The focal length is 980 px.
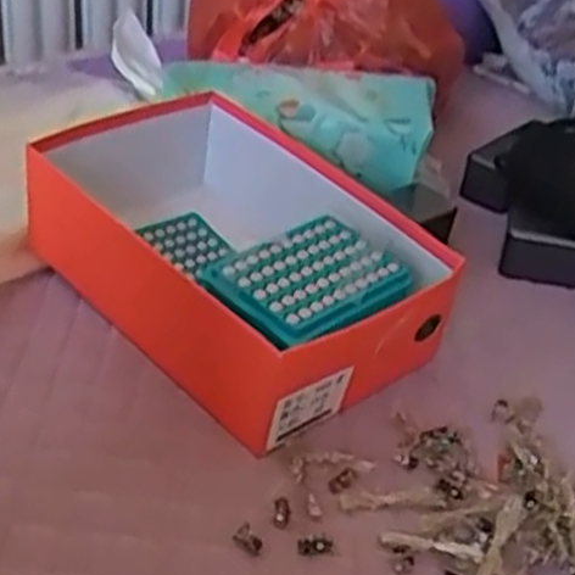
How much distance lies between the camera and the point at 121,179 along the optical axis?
3.191 ft

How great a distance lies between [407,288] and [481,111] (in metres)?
0.553

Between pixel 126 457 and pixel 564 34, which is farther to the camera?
pixel 564 34

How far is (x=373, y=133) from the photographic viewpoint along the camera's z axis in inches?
35.20

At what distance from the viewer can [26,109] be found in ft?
3.000

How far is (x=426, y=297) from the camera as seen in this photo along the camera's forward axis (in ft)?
2.301

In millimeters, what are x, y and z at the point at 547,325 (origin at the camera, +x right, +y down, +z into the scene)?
(219, 33, 832)

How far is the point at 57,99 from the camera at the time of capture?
897mm

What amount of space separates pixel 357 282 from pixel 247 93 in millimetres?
325

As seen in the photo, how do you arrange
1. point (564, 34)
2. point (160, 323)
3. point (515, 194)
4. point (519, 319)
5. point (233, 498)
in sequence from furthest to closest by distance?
point (564, 34) > point (515, 194) > point (519, 319) > point (160, 323) > point (233, 498)

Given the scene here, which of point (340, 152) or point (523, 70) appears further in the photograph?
point (523, 70)

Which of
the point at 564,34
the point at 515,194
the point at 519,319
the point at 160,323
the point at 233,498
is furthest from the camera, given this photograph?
the point at 564,34

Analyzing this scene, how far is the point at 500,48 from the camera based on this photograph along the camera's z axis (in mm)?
1220

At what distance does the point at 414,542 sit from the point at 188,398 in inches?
7.84

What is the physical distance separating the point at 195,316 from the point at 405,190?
334mm

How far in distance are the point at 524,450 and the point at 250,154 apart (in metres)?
0.359

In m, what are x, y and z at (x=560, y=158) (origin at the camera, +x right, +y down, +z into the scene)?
(0.243, -0.114, 0.885)

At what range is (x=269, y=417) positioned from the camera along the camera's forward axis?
0.652m

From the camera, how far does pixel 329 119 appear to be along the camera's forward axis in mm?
898

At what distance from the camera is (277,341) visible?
2.041 ft

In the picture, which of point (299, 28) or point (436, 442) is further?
point (299, 28)

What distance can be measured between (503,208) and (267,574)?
19.58 inches

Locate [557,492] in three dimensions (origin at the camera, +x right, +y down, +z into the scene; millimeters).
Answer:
(173, 132, 627)
